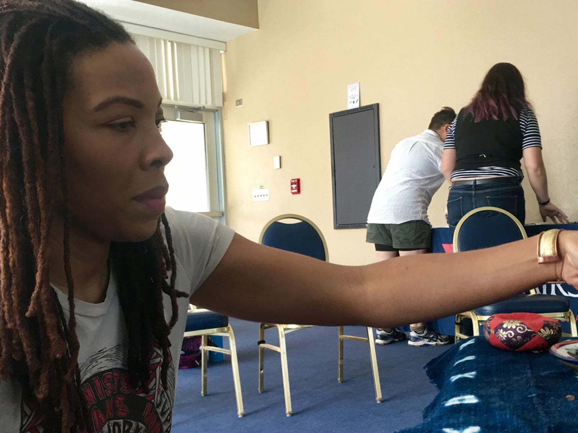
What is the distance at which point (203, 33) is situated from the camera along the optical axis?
5.72 metres

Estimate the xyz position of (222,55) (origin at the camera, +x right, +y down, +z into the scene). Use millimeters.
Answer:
(-703, -1693, 6062)

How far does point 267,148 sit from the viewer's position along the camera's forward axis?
5.66 metres

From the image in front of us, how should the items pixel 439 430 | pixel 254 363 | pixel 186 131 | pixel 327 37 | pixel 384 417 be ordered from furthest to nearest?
pixel 186 131
pixel 327 37
pixel 254 363
pixel 384 417
pixel 439 430

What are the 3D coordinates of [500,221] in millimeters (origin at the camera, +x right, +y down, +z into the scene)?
(1011, 22, 2717)

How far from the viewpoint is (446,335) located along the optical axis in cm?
356

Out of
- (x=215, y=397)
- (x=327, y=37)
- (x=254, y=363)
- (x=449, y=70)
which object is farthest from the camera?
(x=327, y=37)

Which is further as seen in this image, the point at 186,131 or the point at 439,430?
the point at 186,131

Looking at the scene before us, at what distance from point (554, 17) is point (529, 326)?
309 cm

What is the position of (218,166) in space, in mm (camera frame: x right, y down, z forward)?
(-752, -530, 6156)

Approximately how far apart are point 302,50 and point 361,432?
3.87 meters

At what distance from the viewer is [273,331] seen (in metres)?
4.45

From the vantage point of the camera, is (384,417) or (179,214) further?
(384,417)

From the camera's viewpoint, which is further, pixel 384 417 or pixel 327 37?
pixel 327 37

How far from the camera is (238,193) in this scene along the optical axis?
604 centimetres

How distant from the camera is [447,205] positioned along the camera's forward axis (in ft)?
10.3

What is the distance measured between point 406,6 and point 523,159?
4.94 feet

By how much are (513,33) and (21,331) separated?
12.6 feet

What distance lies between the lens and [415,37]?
4.33 metres

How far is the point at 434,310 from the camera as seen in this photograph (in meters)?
0.88

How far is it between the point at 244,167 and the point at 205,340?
335cm

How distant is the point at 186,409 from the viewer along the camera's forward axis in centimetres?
258

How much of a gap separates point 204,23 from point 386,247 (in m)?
3.04
